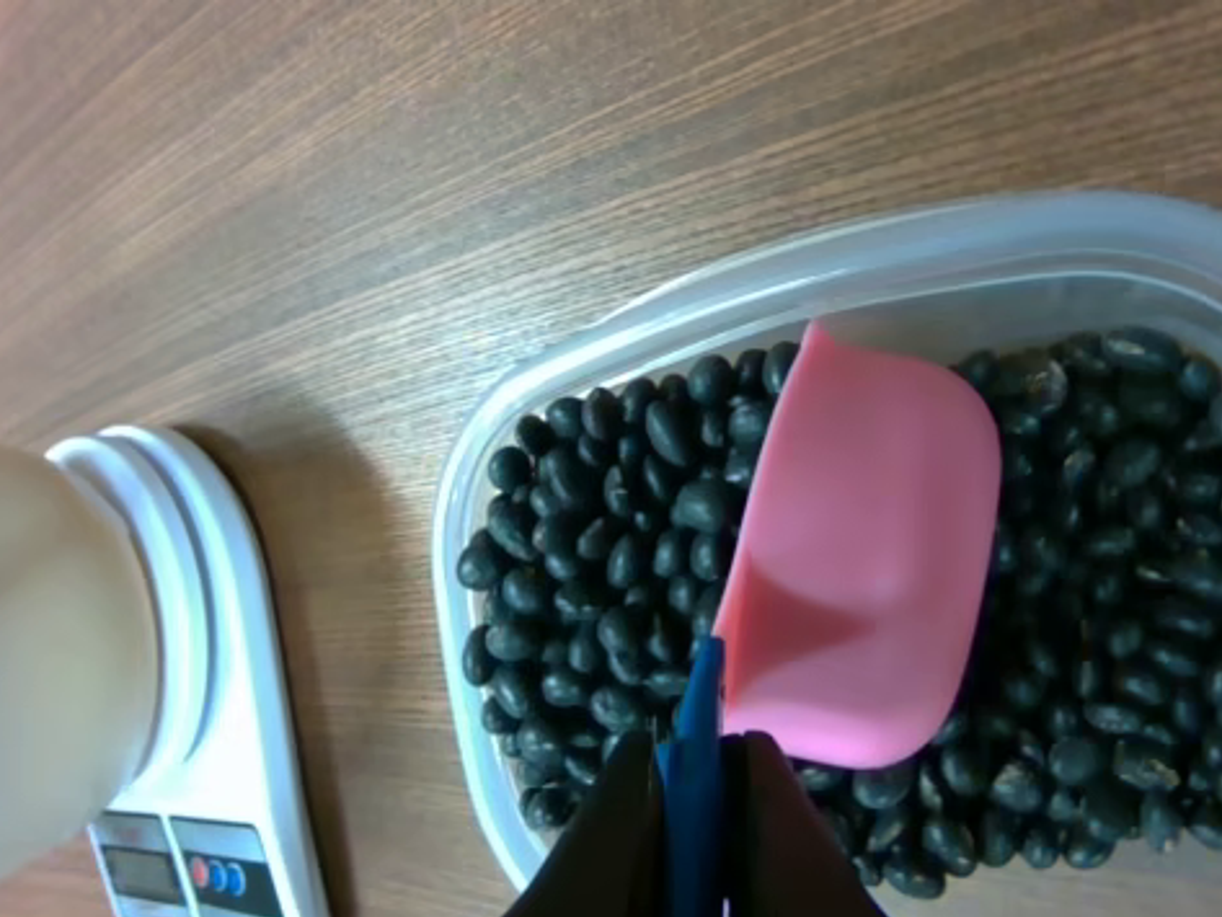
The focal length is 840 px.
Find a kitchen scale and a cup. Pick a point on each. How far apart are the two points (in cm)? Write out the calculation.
Kitchen scale: pixel (202, 840), depth: about 32.7 cm
Cup: pixel (19, 605), depth: about 25.0 cm
Difference in the image plane: about 10.6 cm
Depth difference = 32.7 - 25.0 = 7.7 cm
Distance = sqrt(difference in the image plane^2 + depth difference^2) = sqrt(10.6^2 + 7.7^2) = 13.1 cm
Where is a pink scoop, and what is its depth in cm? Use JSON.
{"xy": [856, 585], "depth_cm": 12.4}
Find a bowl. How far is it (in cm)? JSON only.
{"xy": [1001, 272], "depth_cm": 11.4}
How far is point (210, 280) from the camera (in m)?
0.34
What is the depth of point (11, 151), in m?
0.42
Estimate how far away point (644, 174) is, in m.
0.23
